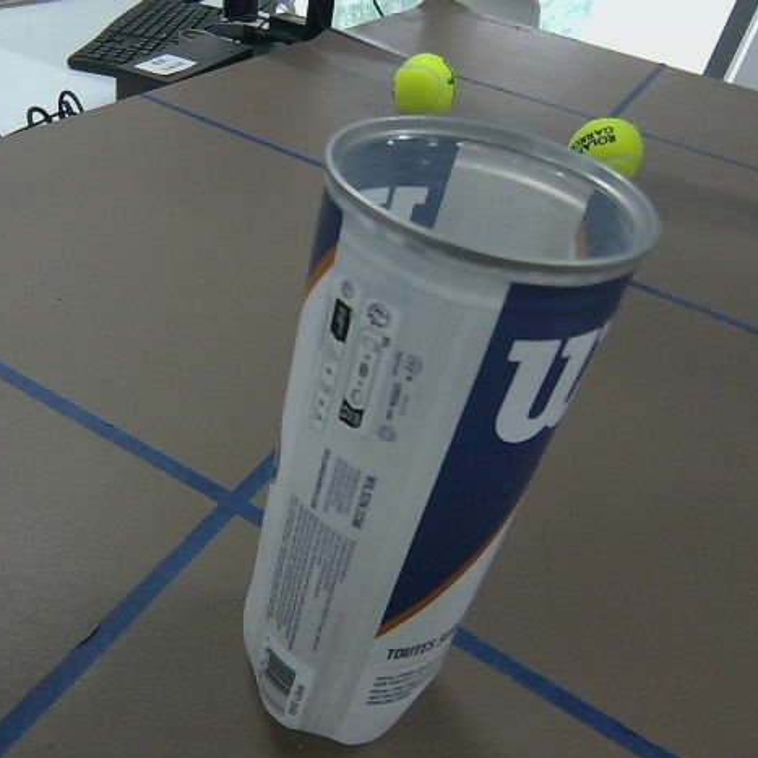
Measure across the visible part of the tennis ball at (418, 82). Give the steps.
Actual size: about 6.3 cm
Endpoints: (395, 82), (455, 82)
Size in the image = 455 - 395 = 60 px
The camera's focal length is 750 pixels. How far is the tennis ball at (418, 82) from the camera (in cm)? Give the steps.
Distance from the camera = focal length * actual size / size in the image = 750 * 6.3 / 60 = 78.8 cm
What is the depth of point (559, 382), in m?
0.17
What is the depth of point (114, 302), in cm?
48.7
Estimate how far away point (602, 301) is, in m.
0.16
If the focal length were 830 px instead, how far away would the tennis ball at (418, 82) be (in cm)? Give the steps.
Distance from the camera = focal length * actual size / size in the image = 830 * 6.3 / 60 = 87.2 cm
